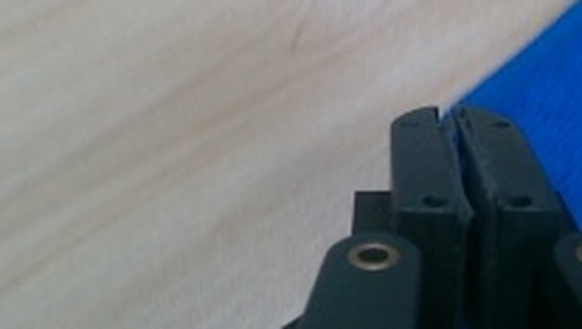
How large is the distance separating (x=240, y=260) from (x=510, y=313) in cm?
6.0

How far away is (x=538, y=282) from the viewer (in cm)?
7.4

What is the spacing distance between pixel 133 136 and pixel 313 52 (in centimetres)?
4.5

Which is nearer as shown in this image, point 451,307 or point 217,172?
point 451,307

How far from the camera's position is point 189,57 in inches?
5.89

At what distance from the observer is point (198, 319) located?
0.391 ft

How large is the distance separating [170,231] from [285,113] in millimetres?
35

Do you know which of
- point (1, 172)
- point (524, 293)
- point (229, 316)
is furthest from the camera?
point (1, 172)

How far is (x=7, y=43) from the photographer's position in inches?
6.28

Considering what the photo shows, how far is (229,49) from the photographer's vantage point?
14.9 cm

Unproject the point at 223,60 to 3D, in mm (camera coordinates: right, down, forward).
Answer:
(-16, -25, 148)

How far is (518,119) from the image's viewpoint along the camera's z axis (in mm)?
114

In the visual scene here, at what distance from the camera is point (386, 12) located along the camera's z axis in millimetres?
148

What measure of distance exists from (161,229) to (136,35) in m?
0.053

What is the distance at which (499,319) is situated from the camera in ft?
0.253

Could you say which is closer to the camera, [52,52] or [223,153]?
[223,153]

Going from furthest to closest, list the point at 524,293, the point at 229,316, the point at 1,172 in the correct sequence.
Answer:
the point at 1,172 → the point at 229,316 → the point at 524,293

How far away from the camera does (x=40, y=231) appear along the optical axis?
0.436 ft

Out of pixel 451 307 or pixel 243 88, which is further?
pixel 243 88

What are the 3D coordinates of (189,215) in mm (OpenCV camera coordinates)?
(-20, 10, 130)

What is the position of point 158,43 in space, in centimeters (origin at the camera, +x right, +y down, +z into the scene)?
(-3.1, -3.0, 15.3)

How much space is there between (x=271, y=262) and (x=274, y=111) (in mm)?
35
